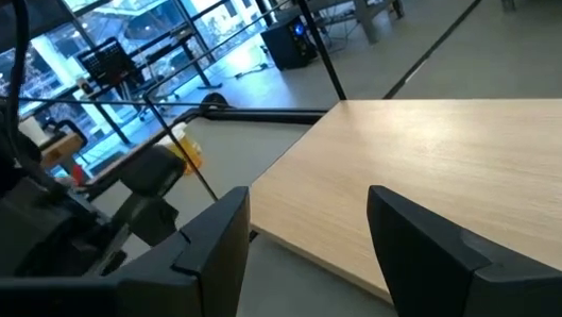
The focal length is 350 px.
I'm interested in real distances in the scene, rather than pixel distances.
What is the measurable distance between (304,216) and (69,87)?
3779 mm

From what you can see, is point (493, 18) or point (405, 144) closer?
point (405, 144)

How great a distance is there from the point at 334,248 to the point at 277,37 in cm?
317.9

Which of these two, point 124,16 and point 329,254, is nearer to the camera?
point 329,254

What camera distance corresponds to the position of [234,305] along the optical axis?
3.39 inches

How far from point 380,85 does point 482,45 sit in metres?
0.651

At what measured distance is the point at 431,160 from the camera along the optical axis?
0.774 feet

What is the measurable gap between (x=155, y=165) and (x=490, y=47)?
7.620 feet

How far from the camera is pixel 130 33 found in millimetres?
3471

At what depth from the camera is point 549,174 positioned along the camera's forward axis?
18.8 cm

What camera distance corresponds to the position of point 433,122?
26.8 centimetres

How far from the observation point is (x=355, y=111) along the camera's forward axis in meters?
0.332

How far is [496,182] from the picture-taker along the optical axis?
199 millimetres

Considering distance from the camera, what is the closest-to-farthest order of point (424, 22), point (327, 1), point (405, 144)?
point (405, 144)
point (424, 22)
point (327, 1)

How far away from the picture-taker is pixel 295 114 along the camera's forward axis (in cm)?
57.7

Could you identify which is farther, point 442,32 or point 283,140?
point 442,32

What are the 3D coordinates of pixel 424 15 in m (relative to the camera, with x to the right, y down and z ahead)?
(1.209, -1.204, 2.849)

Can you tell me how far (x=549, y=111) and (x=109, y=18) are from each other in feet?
12.804

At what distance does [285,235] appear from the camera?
239 millimetres

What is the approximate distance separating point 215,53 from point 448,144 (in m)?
3.685

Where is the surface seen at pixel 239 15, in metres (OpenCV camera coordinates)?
(-0.461, -1.595, 3.804)

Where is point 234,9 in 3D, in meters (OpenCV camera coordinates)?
(-0.515, -1.651, 3.765)

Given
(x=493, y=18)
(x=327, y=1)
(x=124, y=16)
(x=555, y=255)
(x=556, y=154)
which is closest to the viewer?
(x=555, y=255)
